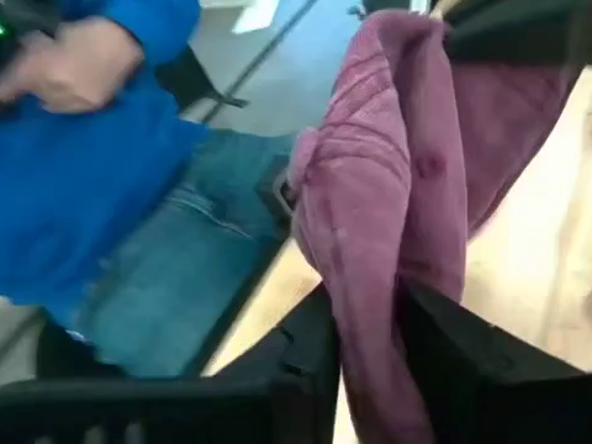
**From the camera's point of view, is point (254, 269) or point (10, 274) farther away?**
Point (10, 274).

**Point (16, 45) — depth?**
18.7in.

**what is distance between point (16, 45) and point (10, 274)**
Straight line: 11.2in.

**Compute the norm of the vector from point (254, 269) to point (205, 225).**
I get 8.7in.

**How far into the scene is point (205, 225), counting from the camera?**
22.6in, roughly.

**Estimate how far from the lens point (11, 287) is.**
Point (11, 287) sits about 22.7in away.

